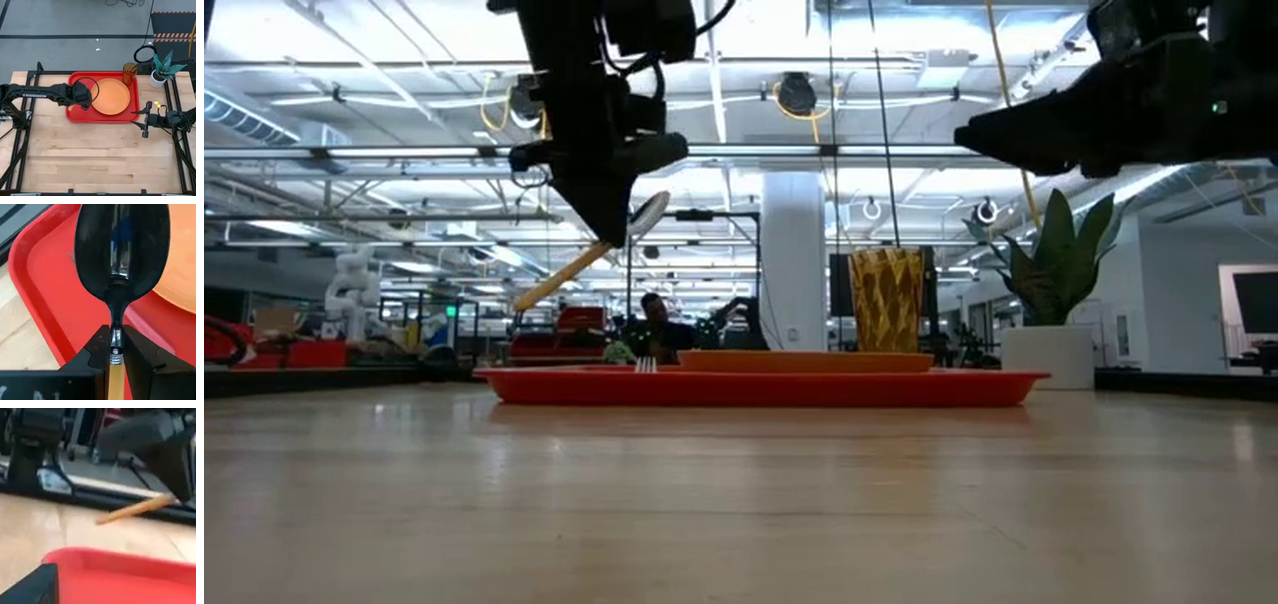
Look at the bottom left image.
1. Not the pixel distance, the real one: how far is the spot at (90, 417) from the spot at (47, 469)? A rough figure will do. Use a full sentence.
Measured point to point, the spot at (90, 417) and the spot at (47, 469) are 132 inches apart.
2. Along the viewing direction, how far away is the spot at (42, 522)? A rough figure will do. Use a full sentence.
The camera is separated from the spot at (42, 522) by 23 inches.
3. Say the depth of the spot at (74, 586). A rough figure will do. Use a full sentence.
In this image, the depth of the spot at (74, 586) is roughly 18 inches.
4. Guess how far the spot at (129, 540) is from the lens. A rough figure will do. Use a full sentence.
Relative to the camera, the spot at (129, 540) sits at a depth of 24 inches.
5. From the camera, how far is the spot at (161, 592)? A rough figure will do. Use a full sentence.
The distance from the camera to the spot at (161, 592) is 19 inches.
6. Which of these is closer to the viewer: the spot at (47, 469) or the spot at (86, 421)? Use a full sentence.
Checking the spot at (47, 469) against the spot at (86, 421), the one with less depth is the spot at (47, 469).
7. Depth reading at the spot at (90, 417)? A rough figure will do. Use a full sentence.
Along the camera's viewing axis, the spot at (90, 417) is 156 inches out.
